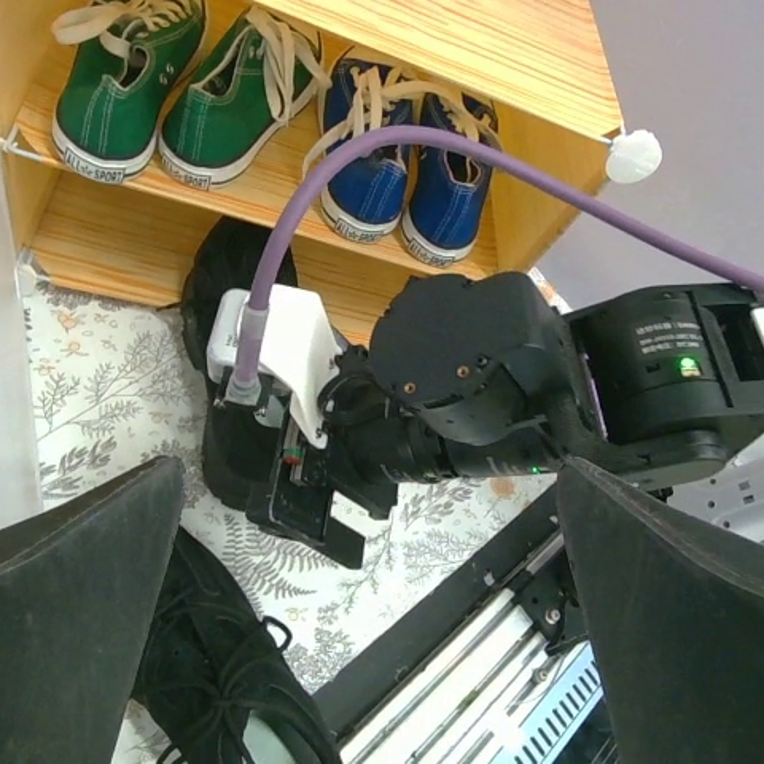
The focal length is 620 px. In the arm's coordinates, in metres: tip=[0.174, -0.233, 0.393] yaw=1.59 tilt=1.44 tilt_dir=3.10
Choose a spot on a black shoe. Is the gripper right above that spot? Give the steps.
Black shoe: pixel (214, 667)
Where the gripper would land: (188, 651)
Offset right in the picture ≈ 0.017 m
Offset up in the picture ≈ -0.009 m
Picture right, in the arm's axes = (cos(yaw), sin(yaw)) = (cos(1.59), sin(1.59)) = (-0.019, 1.000)
Picture up, in the arm's axes = (-sin(yaw), cos(yaw)) = (-1.000, -0.019)
Move = offset right × picture right + offset up × picture up = 0.017 × (-0.019, 1.000) + (-0.009) × (-1.000, -0.019) = (0.009, 0.017) m
New position = tip + move = (0.174, -0.233) + (0.009, 0.017) = (0.183, -0.216) m
Length of the move = √(0.009² + 0.017²) = 0.019 m
Lined up (within 0.02 m)? 0.019 < 0.02, so yes
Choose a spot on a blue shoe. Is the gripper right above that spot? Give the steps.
Blue shoe: pixel (448, 199)
Where the gripper would land: (188, 651)
Offset right in the picture ≈ 0.129 m
Offset up in the picture ≈ 0.315 m
Picture right, in the arm's axes = (cos(yaw), sin(yaw)) = (cos(1.59), sin(1.59)) = (-0.019, 1.000)
Picture up, in the arm's axes = (-sin(yaw), cos(yaw)) = (-1.000, -0.019)
Move = offset right × picture right + offset up × picture up = 0.129 × (-0.019, 1.000) + 0.315 × (-1.000, -0.019) = (-0.317, 0.123) m
New position = tip + move = (0.174, -0.233) + (-0.317, 0.123) = (-0.143, -0.110) m
Length of the move = √((-0.317)² + 0.123²) = 0.340 m
Lined up (within 0.02 m)? 0.340 ≥ 0.02, so no
